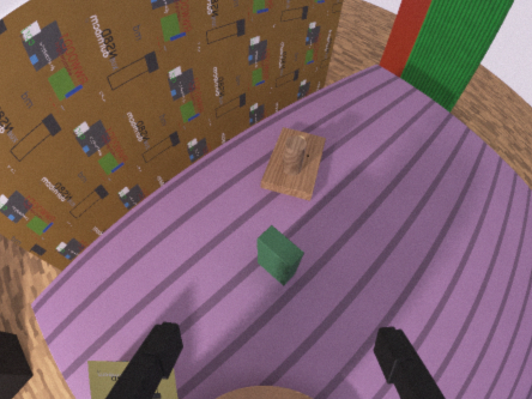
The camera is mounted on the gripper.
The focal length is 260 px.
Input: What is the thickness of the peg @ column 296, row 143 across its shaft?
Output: 0.027 m
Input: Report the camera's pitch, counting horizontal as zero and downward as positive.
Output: 58 deg
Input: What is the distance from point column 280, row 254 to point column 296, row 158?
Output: 0.143 m
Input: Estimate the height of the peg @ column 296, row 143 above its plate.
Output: 0.052 m
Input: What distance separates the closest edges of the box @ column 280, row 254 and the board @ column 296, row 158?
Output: 0.089 m
